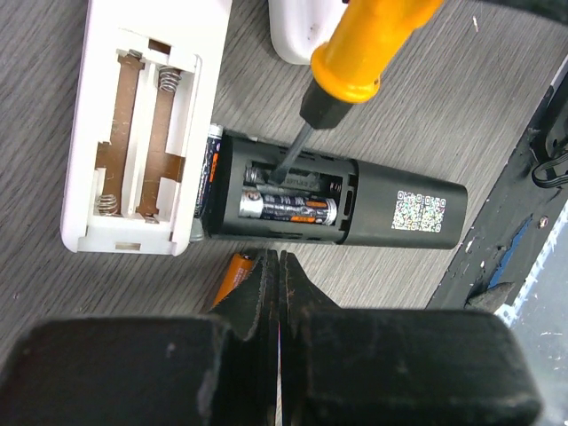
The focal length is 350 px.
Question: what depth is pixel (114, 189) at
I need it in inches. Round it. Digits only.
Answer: 4

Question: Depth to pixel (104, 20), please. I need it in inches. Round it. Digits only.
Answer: 3

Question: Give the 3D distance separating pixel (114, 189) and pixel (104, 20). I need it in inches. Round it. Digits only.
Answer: 2

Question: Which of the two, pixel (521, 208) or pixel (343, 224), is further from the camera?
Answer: pixel (521, 208)

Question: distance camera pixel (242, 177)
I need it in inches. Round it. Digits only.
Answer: 5

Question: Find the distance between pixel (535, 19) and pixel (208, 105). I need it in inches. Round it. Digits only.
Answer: 9

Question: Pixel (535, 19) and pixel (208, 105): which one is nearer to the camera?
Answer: pixel (208, 105)

